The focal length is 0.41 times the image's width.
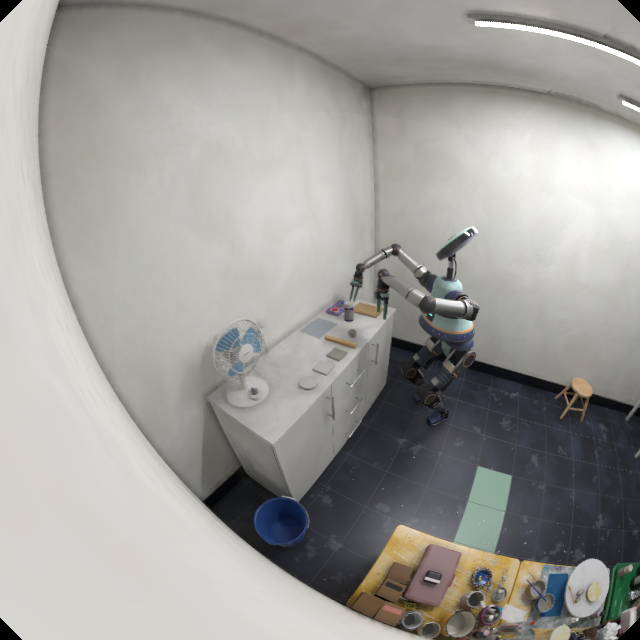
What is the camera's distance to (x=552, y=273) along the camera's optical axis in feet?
4.99

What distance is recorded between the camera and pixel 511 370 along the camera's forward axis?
6.765 ft

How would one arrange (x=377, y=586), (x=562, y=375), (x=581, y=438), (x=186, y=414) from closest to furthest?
(x=377, y=586)
(x=186, y=414)
(x=581, y=438)
(x=562, y=375)

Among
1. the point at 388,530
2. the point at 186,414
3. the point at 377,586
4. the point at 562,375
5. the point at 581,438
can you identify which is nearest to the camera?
the point at 377,586

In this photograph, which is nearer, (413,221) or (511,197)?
(511,197)

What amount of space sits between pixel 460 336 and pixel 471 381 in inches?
44.55

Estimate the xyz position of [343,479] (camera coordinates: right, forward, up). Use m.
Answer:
(0.155, 1.513, -1.050)

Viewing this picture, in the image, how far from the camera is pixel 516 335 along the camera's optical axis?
75.66 inches

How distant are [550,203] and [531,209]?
17.9 cm

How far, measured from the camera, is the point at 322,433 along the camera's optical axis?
1327mm

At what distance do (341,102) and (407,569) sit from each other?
2.60 meters

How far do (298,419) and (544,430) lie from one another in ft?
6.91

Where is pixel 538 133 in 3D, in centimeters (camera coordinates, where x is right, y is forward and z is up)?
(162.0, 111.0, 138.3)

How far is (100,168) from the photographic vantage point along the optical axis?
0.54 meters

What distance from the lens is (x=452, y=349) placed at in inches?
62.98

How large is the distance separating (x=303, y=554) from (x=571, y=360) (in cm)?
265.7

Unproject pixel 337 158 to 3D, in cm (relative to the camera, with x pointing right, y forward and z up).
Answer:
(12.1, 158.2, 111.5)

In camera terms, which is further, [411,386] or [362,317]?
[411,386]

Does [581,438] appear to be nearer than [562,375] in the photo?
Yes

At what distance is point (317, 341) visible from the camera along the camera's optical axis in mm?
1542

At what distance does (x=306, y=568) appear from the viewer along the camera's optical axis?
3.237ft

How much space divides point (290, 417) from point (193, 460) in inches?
25.95

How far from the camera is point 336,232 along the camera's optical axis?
1.80 m
